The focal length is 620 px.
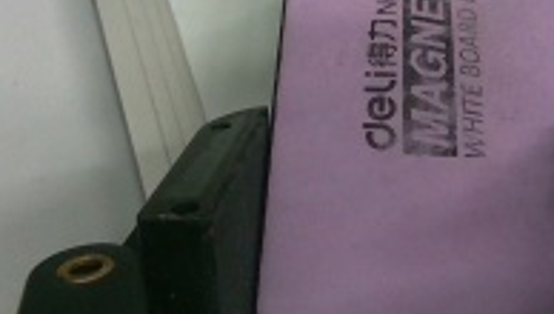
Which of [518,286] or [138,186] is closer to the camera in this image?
[518,286]

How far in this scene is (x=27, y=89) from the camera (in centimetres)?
15.5

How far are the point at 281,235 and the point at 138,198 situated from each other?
66mm

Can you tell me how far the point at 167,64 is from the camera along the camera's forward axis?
15.0 centimetres

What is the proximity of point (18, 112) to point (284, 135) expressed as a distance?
3.34 inches

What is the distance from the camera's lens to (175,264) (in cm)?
7.3

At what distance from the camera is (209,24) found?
0.16 m

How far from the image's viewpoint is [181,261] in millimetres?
73

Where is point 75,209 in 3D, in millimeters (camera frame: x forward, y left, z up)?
(144, 43, -11)

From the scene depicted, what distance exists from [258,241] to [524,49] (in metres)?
0.05

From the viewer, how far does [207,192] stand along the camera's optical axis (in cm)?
7.6

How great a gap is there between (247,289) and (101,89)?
0.290 feet

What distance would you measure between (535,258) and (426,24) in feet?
0.14

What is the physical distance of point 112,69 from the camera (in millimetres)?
150

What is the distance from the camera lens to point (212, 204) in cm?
7.4

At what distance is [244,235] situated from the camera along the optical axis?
84 mm

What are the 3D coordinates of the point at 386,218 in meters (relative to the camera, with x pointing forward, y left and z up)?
(0.087, -0.016, -0.009)

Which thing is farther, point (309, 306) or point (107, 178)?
point (107, 178)

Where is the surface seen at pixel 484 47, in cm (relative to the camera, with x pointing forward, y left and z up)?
(9.7, -3.4, 1.8)

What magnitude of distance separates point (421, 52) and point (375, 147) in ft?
0.06
